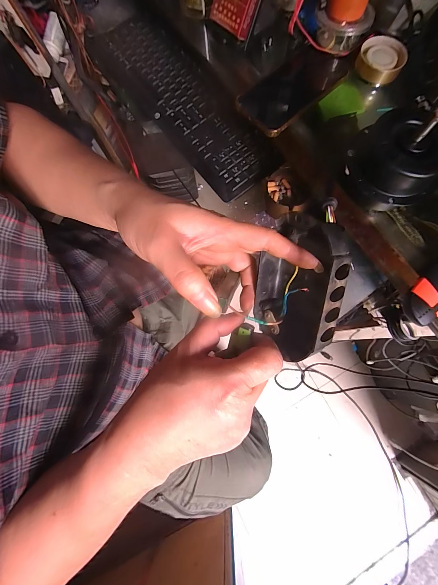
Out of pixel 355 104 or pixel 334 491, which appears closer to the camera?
pixel 355 104

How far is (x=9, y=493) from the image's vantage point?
0.844 feet

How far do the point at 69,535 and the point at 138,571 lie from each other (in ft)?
2.906

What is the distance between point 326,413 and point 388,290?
815 mm

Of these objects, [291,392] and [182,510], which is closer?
[182,510]

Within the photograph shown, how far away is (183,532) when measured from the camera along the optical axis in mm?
904

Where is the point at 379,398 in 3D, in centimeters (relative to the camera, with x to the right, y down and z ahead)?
(67.7, 43.7, 112.1)

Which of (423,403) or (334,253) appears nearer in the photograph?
(334,253)

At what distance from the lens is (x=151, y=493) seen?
1.625ft

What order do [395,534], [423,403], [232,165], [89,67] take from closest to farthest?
1. [232,165]
2. [89,67]
3. [423,403]
4. [395,534]

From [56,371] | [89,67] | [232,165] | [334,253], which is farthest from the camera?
[89,67]

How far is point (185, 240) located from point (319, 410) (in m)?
1.115

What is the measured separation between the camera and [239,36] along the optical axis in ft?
1.208

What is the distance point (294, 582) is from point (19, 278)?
1.468 metres

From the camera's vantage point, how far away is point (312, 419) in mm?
1102

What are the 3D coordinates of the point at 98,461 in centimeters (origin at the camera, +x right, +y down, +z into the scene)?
(-9.0, 12.6, 21.3)

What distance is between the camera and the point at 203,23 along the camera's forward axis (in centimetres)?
40.4

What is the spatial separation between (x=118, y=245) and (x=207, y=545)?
0.863 m

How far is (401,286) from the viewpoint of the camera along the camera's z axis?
1.027 feet

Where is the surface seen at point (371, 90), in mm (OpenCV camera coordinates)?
(228, -302, 375)

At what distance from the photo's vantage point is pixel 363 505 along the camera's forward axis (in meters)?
1.078

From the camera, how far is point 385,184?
29.0 cm

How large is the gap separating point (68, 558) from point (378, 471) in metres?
1.230
